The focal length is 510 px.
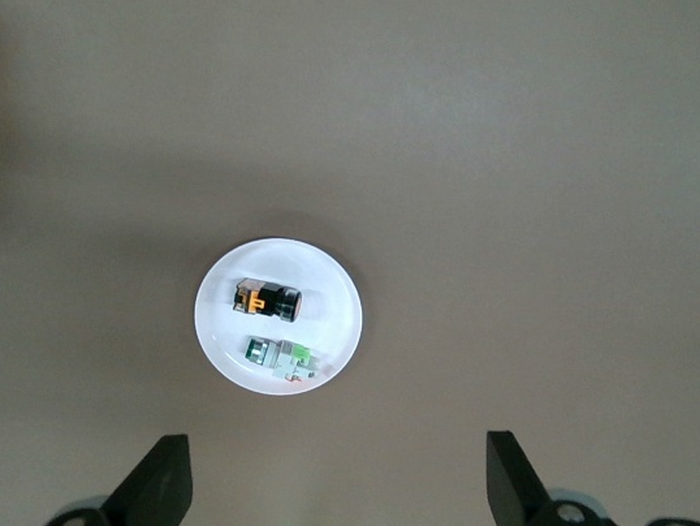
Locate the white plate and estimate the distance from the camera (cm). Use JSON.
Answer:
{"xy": [219, 327], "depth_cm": 57.1}

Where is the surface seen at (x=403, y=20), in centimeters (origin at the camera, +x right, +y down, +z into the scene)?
(5.4, -24.4, 50.0)

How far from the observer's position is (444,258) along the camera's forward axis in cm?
56.5

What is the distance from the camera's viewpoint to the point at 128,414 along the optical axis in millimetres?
603

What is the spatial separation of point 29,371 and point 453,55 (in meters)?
0.584

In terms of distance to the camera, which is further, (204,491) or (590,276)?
(204,491)

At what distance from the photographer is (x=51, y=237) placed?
1.796 ft

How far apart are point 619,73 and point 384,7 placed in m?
0.259

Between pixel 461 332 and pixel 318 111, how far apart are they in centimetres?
29.7

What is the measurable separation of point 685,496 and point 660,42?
0.582 meters

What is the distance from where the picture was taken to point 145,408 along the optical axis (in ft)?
1.974

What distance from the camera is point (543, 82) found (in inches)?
20.40

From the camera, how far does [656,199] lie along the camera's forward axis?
553mm

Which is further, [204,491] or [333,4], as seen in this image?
[204,491]

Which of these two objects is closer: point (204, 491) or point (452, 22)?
point (452, 22)

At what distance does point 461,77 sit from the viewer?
515 millimetres

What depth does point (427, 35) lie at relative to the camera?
1.655 ft

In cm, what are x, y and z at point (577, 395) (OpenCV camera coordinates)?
(28.3, 16.4, 61.4)
